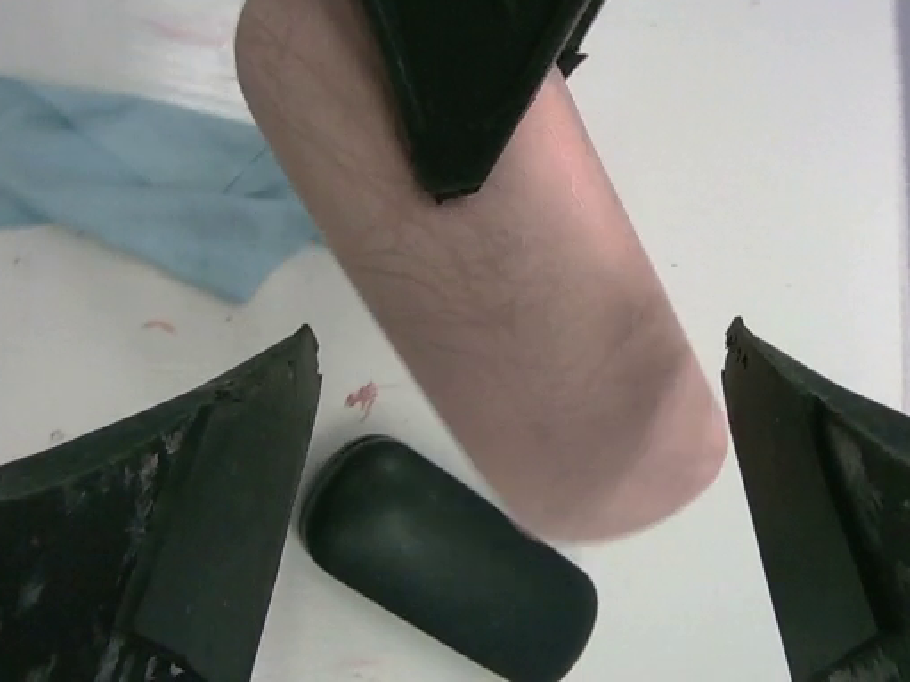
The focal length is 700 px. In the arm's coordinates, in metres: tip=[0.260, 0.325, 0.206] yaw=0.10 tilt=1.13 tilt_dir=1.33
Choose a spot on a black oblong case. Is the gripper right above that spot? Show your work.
Black oblong case: at (390, 522)
Going straight down, the gripper lands at: (519, 350)
Offset right in the image: about 0.039 m (measured in the arm's xy plane; from this camera angle, the point appears left of the landing spot)
Offset up in the image: about -0.067 m
Image right, in the arm's axes = (cos(yaw), sin(yaw)) = (cos(0.10), sin(0.10)) = (0.995, 0.100)
Image up, in the arm's axes = (-sin(yaw), cos(yaw)) = (-0.100, 0.995)
Move = offset right * image right + offset up * image up = 0.039 * (0.995, 0.100) + (-0.067) * (-0.100, 0.995) = (0.046, -0.063) m
Goal = tip + move = (0.260, 0.325) + (0.046, -0.063) = (0.306, 0.262) m
Length of the move = sqrt(0.046^2 + (-0.063)^2) = 0.078 m
Lined up (within 0.02 m)? 0.078 >= 0.02, so no
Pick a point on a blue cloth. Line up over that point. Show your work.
Blue cloth: at (180, 187)
Going straight down, the gripper lands at: (519, 350)
Offset right in the image: about -0.043 m
Offset up in the image: about 0.071 m
Image right, in the arm's axes = (cos(yaw), sin(yaw)) = (cos(0.10), sin(0.10)) = (0.995, 0.100)
Image up, in the arm's axes = (-sin(yaw), cos(yaw)) = (-0.100, 0.995)
Move = offset right * image right + offset up * image up = -0.043 * (0.995, 0.100) + 0.071 * (-0.100, 0.995) = (-0.050, 0.066) m
Goal = tip + move = (0.260, 0.325) + (-0.050, 0.066) = (0.210, 0.391) m
Length of the move = sqrt((-0.050)^2 + 0.066^2) = 0.083 m
Lined up before moving (within 0.02 m)? 0.083 >= 0.02, so no
